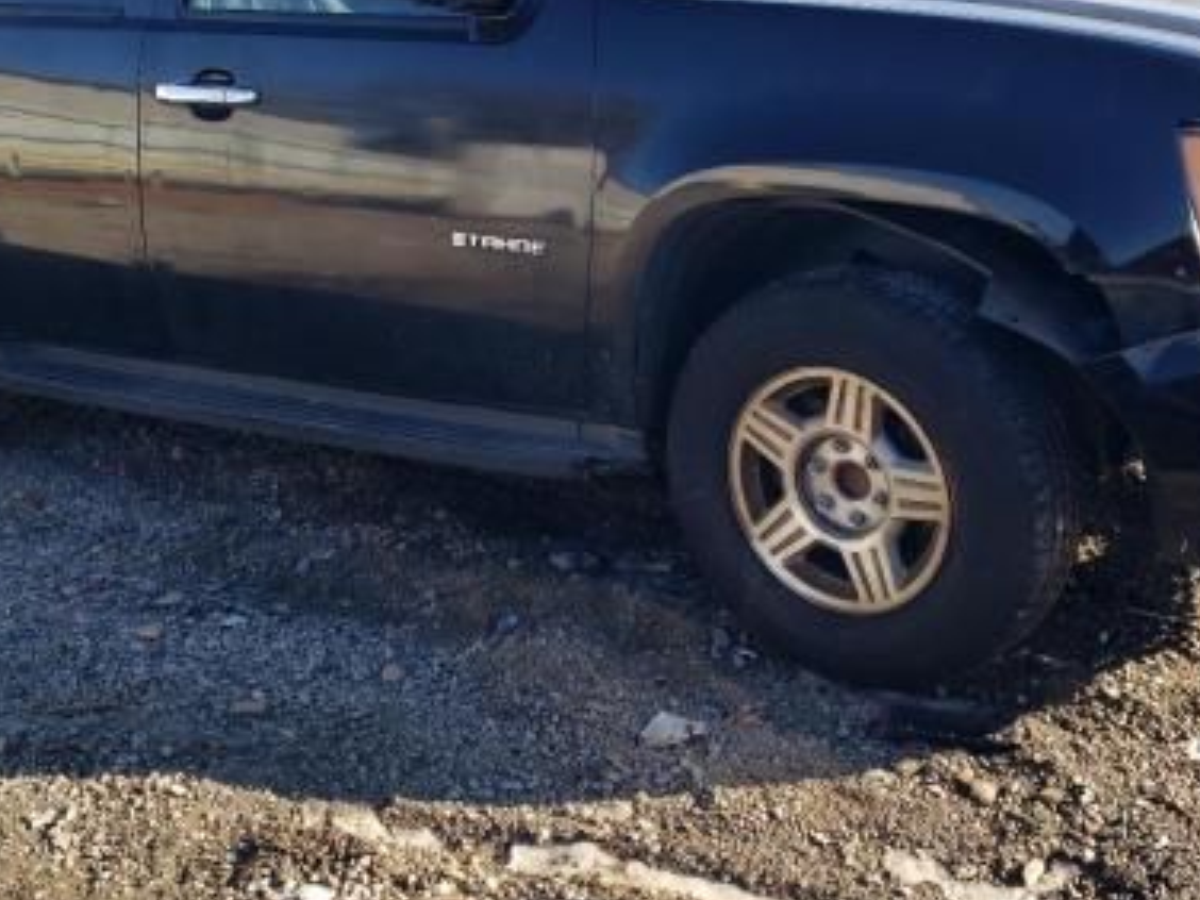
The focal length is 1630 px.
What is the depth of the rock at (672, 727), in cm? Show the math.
Opposite edges: (640, 730), (706, 730)
Actual size ≈ 13.7 cm
Apparent size = 706 - 640 = 66 px
Distance from the camera = focal length * actual size / apparent size = 1630 * 13.7 / 66 = 338.3 cm
